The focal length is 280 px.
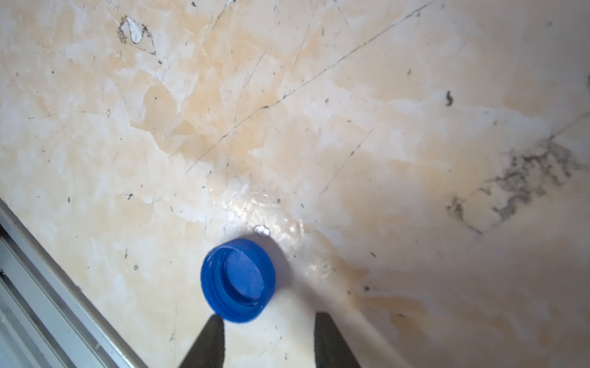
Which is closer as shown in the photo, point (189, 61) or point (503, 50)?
point (503, 50)

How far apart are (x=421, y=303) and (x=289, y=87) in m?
0.094

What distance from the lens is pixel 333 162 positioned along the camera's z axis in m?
0.115

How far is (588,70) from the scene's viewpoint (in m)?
0.090

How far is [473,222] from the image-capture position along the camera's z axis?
10.2 cm

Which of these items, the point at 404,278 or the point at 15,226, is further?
the point at 15,226

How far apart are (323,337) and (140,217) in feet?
0.396

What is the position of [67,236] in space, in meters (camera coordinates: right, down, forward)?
(-0.154, 0.033, 0.175)

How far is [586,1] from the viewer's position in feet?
0.293

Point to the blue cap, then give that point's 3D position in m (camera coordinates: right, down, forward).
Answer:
(238,279), at (-0.027, 0.041, 0.127)

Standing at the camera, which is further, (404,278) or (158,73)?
(158,73)

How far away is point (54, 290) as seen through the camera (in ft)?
0.607

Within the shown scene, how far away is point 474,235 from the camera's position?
102mm

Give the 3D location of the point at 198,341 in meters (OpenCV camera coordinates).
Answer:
(-0.028, 0.042, 0.079)

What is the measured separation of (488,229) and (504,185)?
0.014 meters

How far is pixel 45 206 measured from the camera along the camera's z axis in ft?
0.592

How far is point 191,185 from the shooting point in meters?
0.139

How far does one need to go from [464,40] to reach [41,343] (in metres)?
0.301
